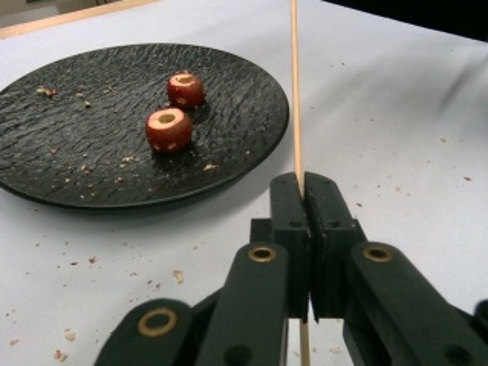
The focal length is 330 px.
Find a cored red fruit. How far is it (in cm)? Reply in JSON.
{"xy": [167, 129], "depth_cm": 20.9}
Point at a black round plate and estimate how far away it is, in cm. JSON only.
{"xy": [61, 150], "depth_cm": 21.2}
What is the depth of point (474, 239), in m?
0.20
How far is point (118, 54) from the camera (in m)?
0.30
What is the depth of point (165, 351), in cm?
4.8
